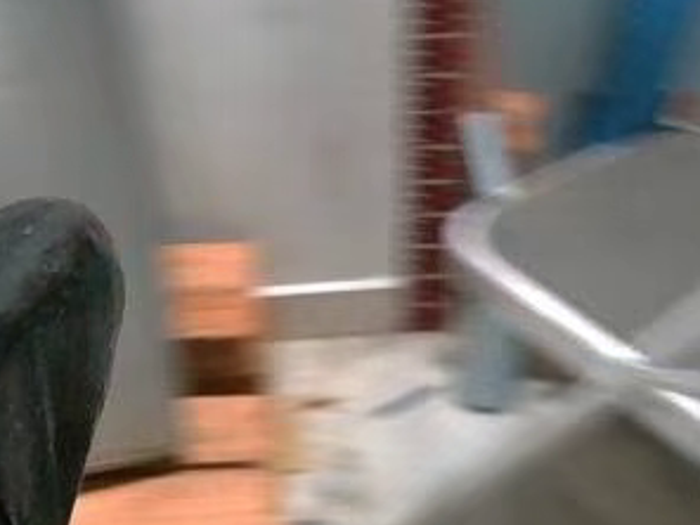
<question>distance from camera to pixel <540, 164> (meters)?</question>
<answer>1.066 meters from the camera.</answer>
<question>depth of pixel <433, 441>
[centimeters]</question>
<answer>119.6 centimeters.</answer>
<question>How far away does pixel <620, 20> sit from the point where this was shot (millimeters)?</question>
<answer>Approximately 925 millimeters.</answer>
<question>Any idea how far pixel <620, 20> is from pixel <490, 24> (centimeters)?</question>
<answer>About 12.7 centimeters apart.</answer>
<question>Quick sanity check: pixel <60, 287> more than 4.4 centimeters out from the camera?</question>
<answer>Yes.</answer>
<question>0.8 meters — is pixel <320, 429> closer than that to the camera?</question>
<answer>No.</answer>
